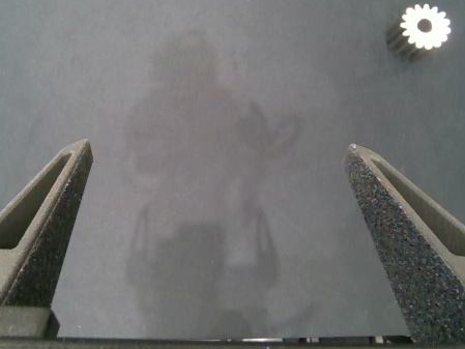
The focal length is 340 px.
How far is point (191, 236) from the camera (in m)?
0.297
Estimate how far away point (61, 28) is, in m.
0.325
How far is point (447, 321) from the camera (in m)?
0.073
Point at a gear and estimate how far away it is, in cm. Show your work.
Position in the image: (419, 33)
Endpoints: (402, 18), (438, 47)
Size in pixels = √((438 − 402)² + (47 − 18)²) = 46 px
Real size ≈ 4.0 cm
Depth = focal length × real size ÷ size in pixels = 340 × 4.0 ÷ 46 = 29.6 cm
